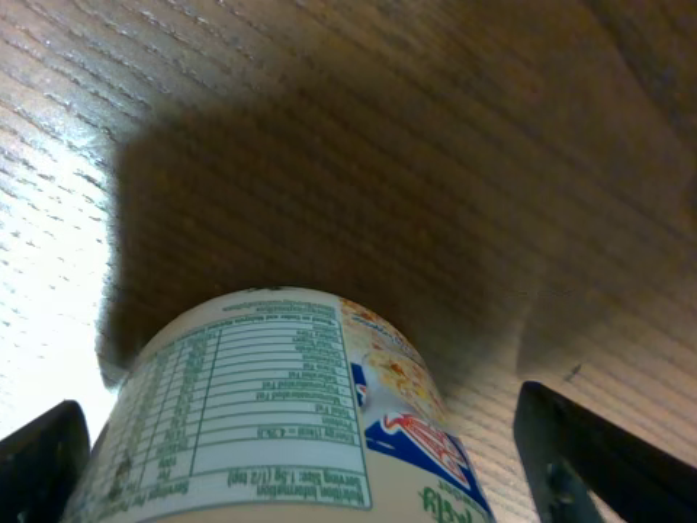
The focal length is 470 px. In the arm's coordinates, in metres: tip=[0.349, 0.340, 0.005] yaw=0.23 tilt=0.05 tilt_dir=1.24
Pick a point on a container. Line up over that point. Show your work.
Container: pixel (278, 422)
Going straight down, the gripper lands at: (290, 393)
Offset right in the picture ≈ -0.002 m
Offset up in the picture ≈ 0.025 m, after correcting for the viewing angle (in raw pixels, the point is below the landing spot)
Picture right, in the arm's axes = (cos(yaw), sin(yaw)) = (cos(0.23), sin(0.23)) = (0.974, 0.228)
Picture up, in the arm's axes = (-sin(yaw), cos(yaw)) = (-0.228, 0.974)
Move = offset right × picture right + offset up × picture up = -0.002 × (0.974, 0.228) + 0.025 × (-0.228, 0.974) = (-0.008, 0.024) m
New position = tip + move = (0.349, 0.340) + (-0.008, 0.024) = (0.341, 0.364) m
Distance to move = √((-0.008)² + 0.024²) = 0.025 m
Lined up before moving (within 0.02 m)? 0.025 ≥ 0.02, so no
